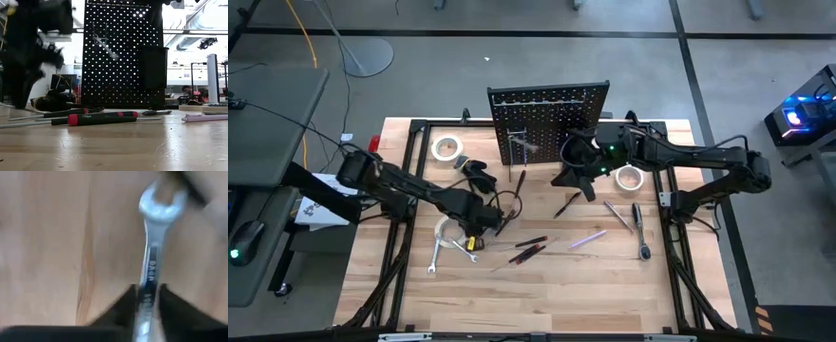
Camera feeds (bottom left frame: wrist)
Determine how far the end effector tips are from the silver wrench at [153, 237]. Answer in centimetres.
Roughly 4cm.

